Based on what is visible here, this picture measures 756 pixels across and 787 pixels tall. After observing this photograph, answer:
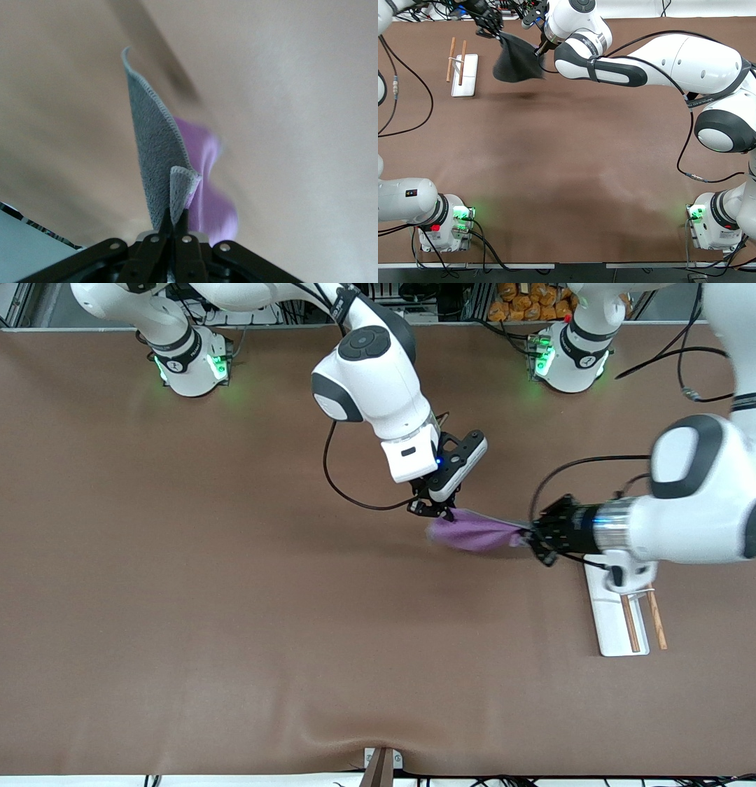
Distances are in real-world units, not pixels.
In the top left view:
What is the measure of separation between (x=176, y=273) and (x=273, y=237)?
2.443ft

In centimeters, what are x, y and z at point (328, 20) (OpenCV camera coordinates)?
(19.8, -17.8, 32.6)

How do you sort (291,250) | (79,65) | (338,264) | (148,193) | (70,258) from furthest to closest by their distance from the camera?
(338,264), (291,250), (79,65), (148,193), (70,258)

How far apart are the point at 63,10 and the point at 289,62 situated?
356 millimetres

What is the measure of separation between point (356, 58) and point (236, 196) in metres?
0.391

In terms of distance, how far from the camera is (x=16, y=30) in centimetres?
36.1

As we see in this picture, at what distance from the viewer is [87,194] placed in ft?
2.074

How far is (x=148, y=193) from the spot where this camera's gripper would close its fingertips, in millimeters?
34

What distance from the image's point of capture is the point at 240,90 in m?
0.405

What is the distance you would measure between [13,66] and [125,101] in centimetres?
20.0

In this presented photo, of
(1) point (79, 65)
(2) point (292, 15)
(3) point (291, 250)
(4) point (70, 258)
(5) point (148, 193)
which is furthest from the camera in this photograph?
(3) point (291, 250)

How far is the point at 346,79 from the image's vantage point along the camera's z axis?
1.249 ft

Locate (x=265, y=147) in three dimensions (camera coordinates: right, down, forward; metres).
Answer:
(0.161, 0.008, 0.488)

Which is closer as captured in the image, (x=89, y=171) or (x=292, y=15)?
(x=292, y=15)

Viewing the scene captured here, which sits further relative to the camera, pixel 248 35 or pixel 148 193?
pixel 248 35

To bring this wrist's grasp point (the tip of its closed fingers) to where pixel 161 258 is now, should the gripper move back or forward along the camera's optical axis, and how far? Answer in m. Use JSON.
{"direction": "back", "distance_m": 0.061}

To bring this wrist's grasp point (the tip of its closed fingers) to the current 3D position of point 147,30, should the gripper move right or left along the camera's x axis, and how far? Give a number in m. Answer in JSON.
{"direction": "left", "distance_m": 0.056}

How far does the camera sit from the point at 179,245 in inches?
4.35

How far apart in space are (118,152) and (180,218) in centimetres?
41.2

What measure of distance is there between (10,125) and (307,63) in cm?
59.6

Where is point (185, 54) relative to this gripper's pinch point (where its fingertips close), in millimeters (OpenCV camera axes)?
(2, -208, 206)

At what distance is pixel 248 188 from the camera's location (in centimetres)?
57.6

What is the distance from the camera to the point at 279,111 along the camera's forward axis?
0.429 metres

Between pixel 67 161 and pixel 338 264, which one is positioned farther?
pixel 338 264

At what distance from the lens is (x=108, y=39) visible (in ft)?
1.185

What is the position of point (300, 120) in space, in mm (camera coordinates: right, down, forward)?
(211, -45, 439)

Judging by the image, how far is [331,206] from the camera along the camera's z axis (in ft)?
2.012
